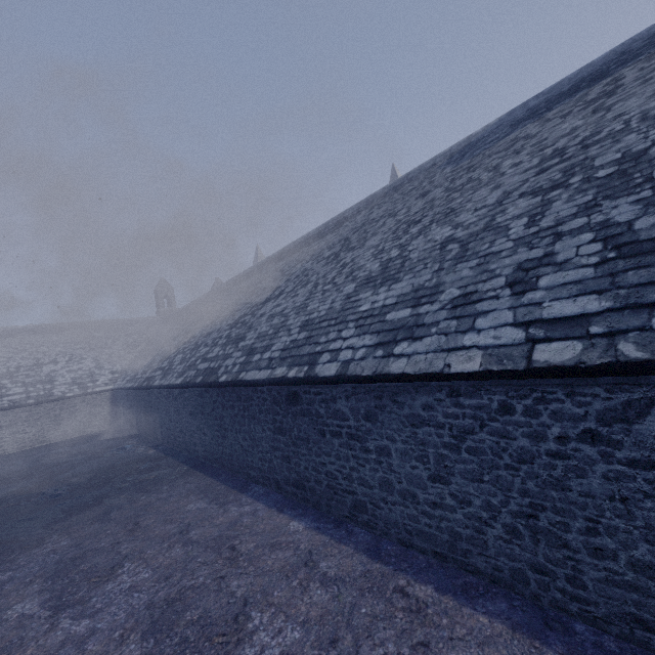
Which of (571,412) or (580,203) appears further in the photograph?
(580,203)

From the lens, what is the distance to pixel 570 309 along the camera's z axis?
373 cm

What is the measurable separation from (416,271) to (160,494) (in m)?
9.34

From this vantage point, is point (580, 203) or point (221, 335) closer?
point (580, 203)

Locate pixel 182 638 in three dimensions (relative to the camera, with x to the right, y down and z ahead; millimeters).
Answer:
(-1900, 4075, 4297)

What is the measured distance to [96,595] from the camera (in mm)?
5461

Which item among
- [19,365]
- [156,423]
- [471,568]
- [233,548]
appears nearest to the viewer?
[471,568]

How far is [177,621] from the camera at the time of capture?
4590mm

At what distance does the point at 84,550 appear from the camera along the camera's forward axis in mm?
7020

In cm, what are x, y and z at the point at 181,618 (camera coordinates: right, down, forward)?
(-206, 412, 463)

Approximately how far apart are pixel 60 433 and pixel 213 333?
53.7 feet

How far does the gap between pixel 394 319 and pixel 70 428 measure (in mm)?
26486

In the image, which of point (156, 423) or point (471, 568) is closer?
point (471, 568)

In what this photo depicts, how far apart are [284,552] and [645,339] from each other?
600cm

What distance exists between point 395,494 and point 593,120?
7.63 metres

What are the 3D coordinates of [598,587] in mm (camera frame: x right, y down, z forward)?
(2856, 2748, 3455)

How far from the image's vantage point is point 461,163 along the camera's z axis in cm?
929

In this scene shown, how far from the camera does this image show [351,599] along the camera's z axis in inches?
176

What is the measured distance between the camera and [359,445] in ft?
19.3

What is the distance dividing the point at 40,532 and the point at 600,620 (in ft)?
37.4

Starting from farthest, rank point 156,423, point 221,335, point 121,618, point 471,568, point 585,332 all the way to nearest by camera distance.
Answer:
point 156,423 > point 221,335 > point 121,618 > point 471,568 > point 585,332

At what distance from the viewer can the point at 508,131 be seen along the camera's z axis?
28.3 feet

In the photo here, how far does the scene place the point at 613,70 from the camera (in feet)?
23.1
